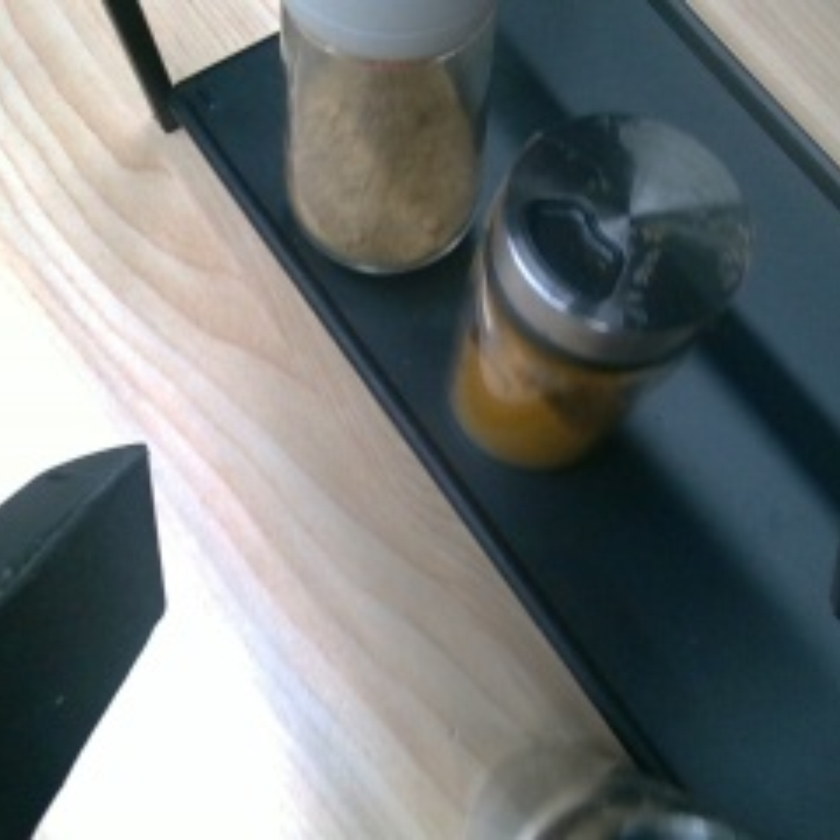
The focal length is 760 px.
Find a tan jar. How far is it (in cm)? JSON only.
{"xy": [386, 120], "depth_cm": 22.8}
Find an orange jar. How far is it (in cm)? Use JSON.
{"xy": [596, 292], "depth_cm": 16.7}
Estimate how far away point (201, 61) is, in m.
0.333
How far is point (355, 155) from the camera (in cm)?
24.0
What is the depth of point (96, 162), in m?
0.315
